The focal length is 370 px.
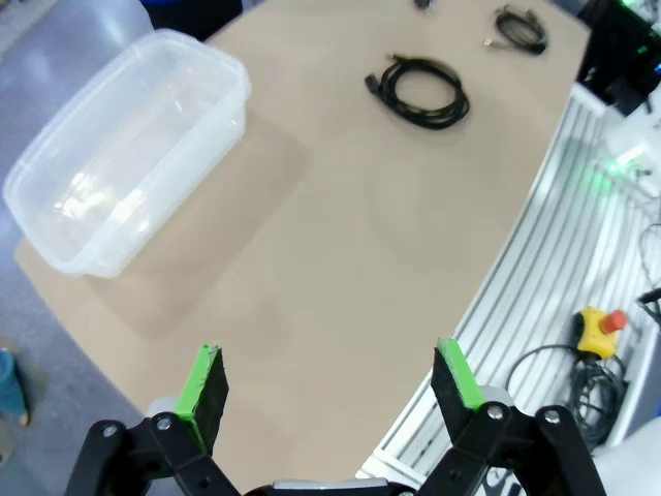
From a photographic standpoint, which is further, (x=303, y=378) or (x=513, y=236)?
(x=513, y=236)

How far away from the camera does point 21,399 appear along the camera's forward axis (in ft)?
3.55

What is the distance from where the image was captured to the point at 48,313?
4.163 feet

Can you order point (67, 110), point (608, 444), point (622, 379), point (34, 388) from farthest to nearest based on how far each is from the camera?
point (34, 388) → point (622, 379) → point (608, 444) → point (67, 110)

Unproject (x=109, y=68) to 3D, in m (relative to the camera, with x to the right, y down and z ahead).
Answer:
(-0.309, -0.262, 0.417)

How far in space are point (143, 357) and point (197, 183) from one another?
0.781 ft

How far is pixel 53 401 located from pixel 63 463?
10.70 inches

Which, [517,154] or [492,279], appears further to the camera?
[492,279]

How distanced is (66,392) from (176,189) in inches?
52.02

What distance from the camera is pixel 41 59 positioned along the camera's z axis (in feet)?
5.68

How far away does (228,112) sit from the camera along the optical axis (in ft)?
1.35

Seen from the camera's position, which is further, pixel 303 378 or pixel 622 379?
pixel 622 379

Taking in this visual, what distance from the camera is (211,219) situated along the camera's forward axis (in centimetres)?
47.4

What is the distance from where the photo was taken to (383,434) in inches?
15.89

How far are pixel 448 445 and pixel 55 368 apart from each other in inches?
58.90

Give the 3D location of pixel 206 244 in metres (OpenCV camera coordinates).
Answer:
(-0.159, -0.014, 0.464)

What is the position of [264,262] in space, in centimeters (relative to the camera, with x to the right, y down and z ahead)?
(-8.0, 0.9, 46.0)

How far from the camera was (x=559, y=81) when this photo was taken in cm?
59.1

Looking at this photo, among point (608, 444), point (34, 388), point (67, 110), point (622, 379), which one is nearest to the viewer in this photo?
point (67, 110)

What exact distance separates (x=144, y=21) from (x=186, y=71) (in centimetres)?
198.4

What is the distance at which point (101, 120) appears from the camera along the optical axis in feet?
1.49

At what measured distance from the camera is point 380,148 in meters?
0.52

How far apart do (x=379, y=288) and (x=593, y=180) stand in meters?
0.63
